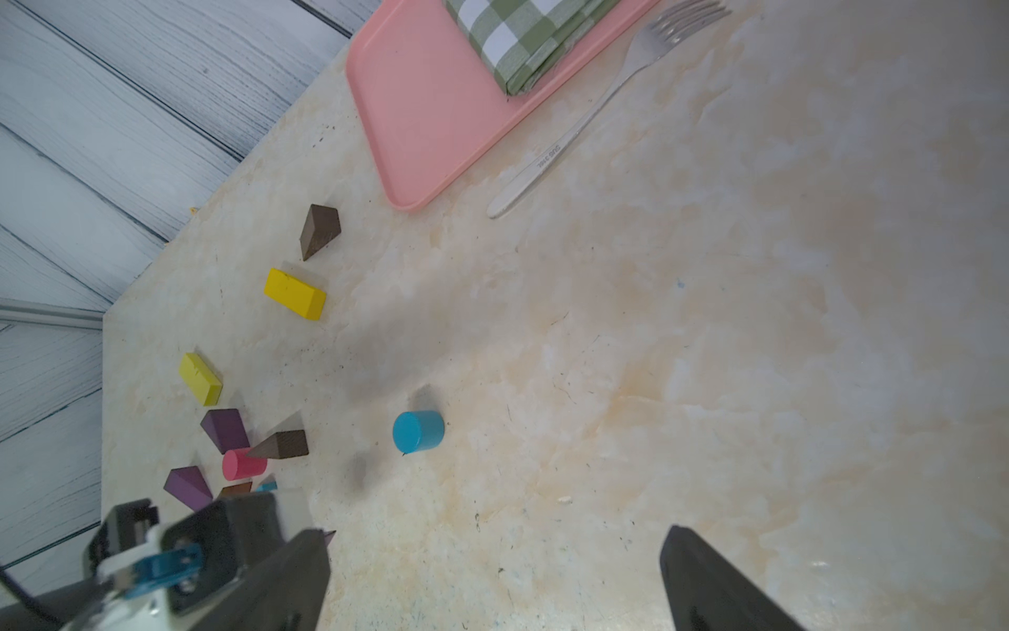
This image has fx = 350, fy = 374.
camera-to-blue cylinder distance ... 26.2 centimeters
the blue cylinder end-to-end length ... 3.9 centimeters
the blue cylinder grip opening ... 2.7 centimeters
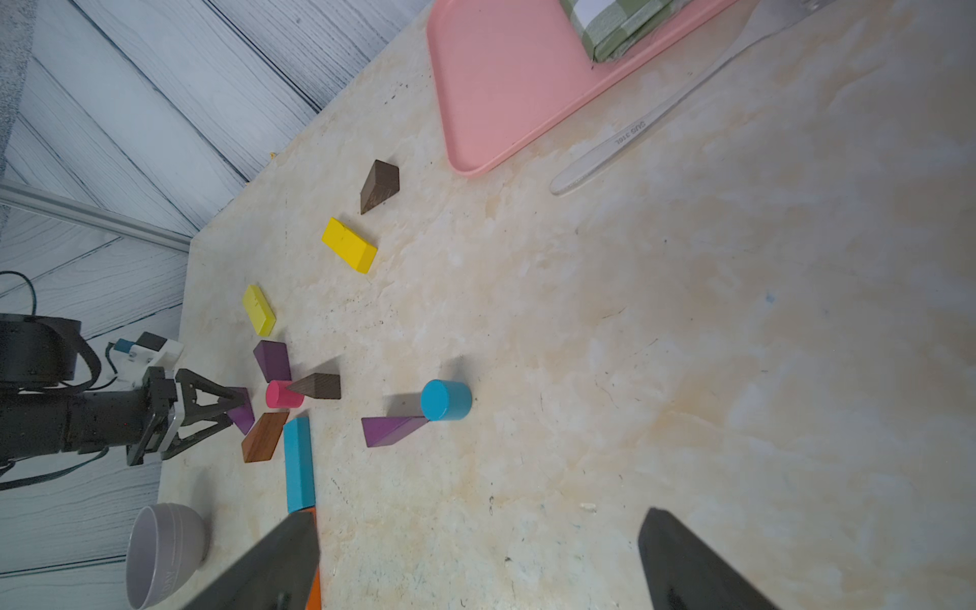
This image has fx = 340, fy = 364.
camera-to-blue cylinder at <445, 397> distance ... 25.0 centimeters
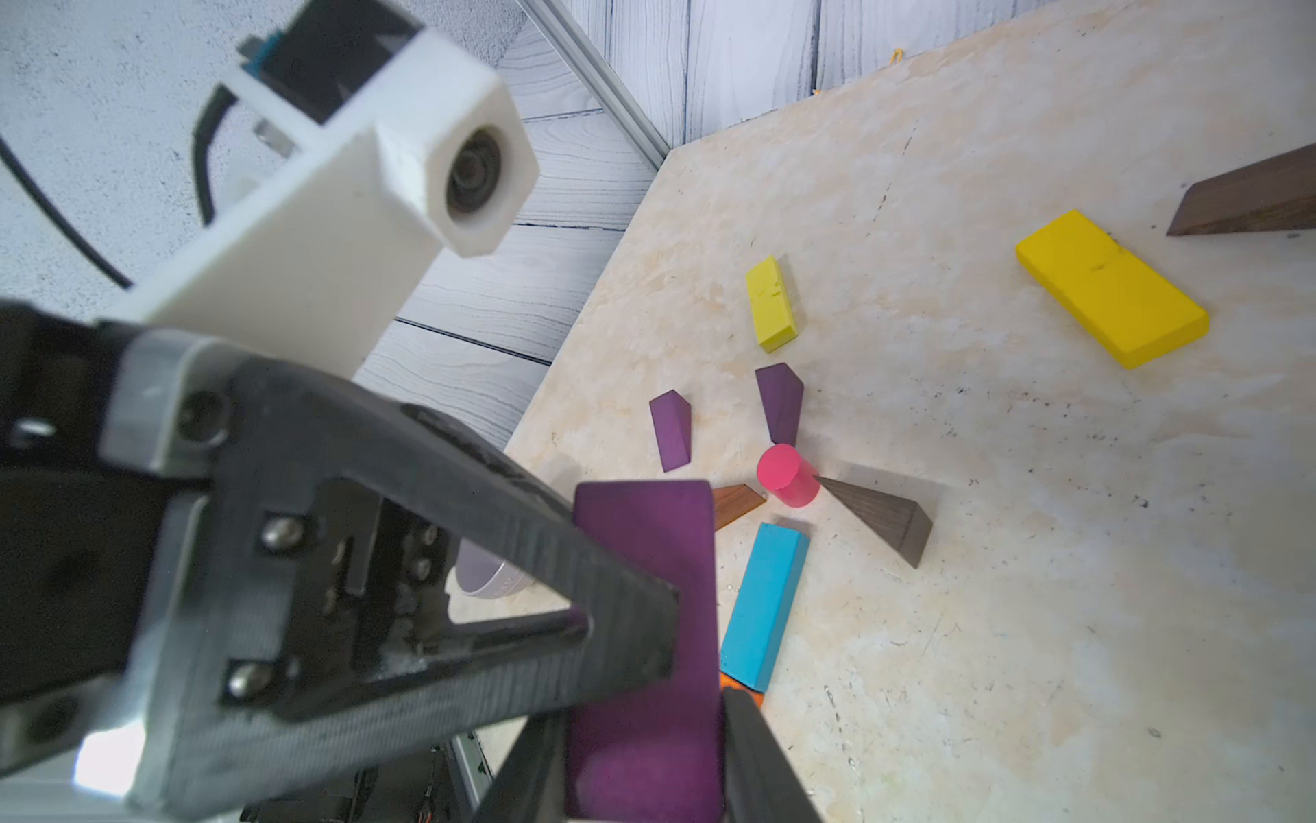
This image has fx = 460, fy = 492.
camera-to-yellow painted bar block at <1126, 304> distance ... 21.5 centimeters
